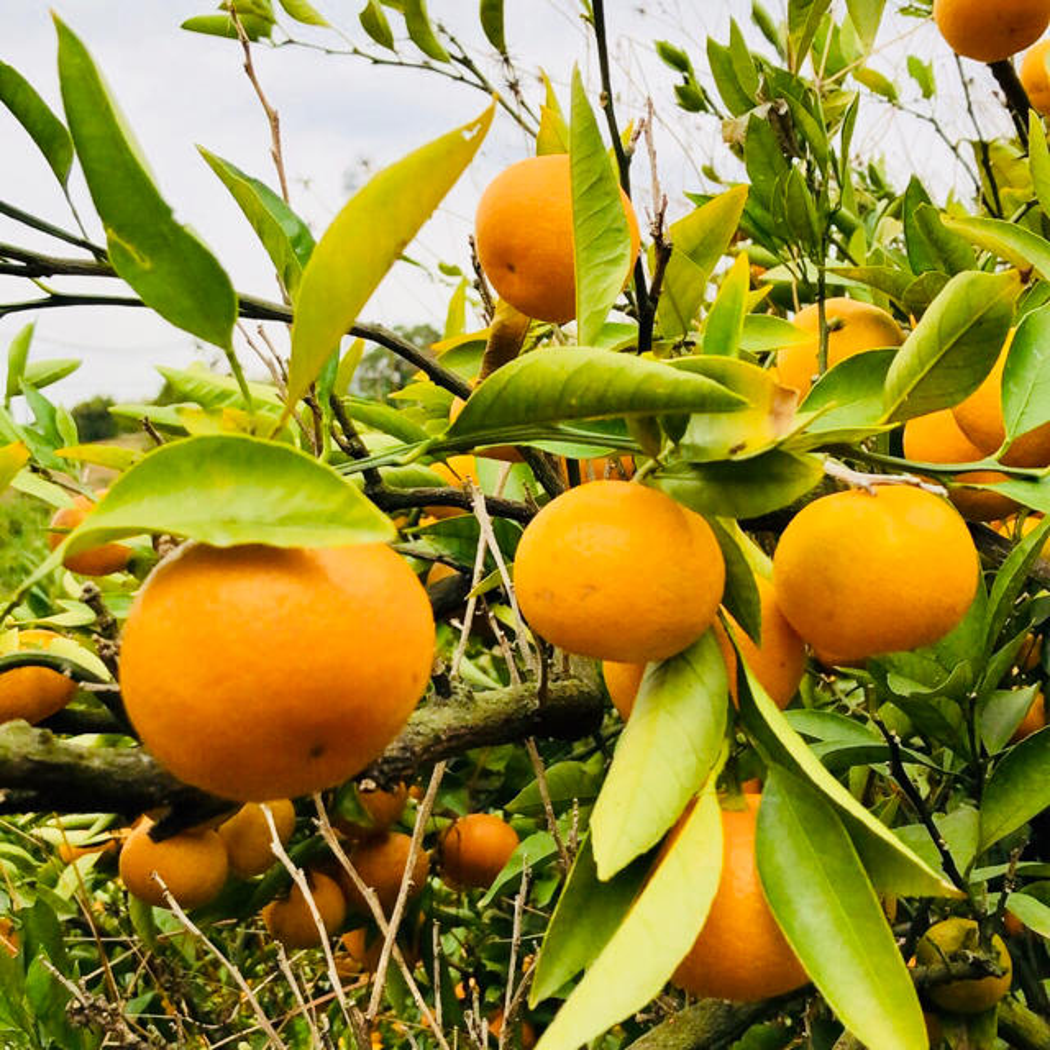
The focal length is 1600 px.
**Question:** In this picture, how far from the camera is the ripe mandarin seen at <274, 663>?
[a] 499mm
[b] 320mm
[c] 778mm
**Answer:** b

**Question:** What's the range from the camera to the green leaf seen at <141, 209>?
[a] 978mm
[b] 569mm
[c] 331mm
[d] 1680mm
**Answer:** c

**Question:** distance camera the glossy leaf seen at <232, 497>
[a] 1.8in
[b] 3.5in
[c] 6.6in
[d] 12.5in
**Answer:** d

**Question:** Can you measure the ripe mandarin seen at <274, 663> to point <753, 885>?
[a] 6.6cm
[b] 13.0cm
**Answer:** b

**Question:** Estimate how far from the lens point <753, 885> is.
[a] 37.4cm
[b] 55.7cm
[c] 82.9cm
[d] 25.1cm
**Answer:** a

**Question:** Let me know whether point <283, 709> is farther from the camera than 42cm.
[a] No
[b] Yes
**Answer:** a

